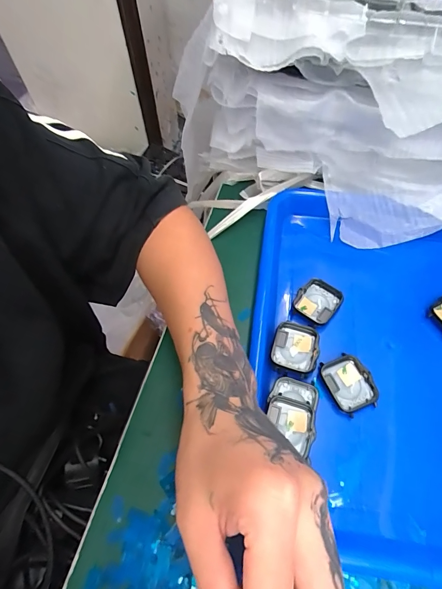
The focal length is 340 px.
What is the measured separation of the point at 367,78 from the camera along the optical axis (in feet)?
0.962

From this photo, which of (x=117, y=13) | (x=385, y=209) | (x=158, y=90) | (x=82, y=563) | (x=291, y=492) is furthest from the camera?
(x=158, y=90)

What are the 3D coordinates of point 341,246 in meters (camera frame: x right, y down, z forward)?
(0.154, -0.061, 0.438)

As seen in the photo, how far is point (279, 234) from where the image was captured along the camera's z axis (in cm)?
38.0

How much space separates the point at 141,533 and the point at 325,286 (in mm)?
259

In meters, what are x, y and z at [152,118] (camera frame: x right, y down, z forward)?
(-0.258, -0.663, 1.289)

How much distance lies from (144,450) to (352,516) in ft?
0.537

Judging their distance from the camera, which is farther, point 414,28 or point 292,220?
point 292,220

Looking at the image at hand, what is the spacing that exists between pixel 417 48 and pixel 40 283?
36.2cm

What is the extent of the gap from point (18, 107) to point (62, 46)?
1.162m

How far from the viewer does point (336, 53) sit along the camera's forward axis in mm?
290

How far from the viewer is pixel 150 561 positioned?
244 millimetres

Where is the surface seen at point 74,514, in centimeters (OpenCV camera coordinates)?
(-14.3, 21.5, 33.5)

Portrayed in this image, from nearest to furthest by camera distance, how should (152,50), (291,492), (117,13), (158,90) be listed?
1. (291,492)
2. (117,13)
3. (152,50)
4. (158,90)

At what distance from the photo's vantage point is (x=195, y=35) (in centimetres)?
32.4

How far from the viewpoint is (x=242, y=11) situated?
287mm

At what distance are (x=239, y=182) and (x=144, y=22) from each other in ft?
3.728

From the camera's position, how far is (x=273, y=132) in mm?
351

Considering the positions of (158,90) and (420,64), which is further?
(158,90)

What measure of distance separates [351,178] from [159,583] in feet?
1.331

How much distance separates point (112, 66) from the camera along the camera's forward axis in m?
1.165

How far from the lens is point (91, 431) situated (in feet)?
1.374
